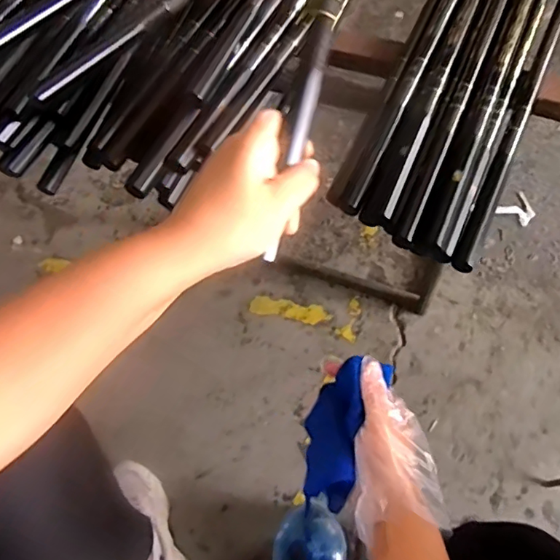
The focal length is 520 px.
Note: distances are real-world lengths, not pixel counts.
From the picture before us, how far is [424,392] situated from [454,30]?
592 mm

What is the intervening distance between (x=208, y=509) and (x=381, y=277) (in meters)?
0.520

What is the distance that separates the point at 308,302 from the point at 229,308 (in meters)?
0.157

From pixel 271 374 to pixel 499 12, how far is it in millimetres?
661

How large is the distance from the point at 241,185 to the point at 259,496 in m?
0.694

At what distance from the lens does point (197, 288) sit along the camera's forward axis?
3.442 ft

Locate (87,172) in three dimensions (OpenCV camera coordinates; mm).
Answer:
(-459, -256, 1289)

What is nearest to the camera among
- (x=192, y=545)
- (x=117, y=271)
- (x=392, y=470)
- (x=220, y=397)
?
(x=117, y=271)

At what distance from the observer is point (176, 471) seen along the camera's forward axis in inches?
34.74

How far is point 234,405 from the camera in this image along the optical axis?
92.8 centimetres

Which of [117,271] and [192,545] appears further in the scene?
[192,545]

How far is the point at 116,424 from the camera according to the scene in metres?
0.944

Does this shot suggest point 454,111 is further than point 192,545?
No

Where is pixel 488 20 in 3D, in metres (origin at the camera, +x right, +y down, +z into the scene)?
(0.225, -0.278, 0.547)

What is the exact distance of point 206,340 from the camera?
0.995m

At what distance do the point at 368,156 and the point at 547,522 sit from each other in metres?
0.671

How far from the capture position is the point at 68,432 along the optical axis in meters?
0.664

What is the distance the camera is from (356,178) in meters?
0.472

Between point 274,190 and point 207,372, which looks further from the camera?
point 207,372

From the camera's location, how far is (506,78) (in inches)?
20.12

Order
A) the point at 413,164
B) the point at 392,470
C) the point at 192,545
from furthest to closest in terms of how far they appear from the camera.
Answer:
the point at 192,545, the point at 413,164, the point at 392,470

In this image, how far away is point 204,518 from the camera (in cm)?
85.4

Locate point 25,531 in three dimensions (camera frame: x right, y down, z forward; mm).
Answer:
(-301, 300, 635)
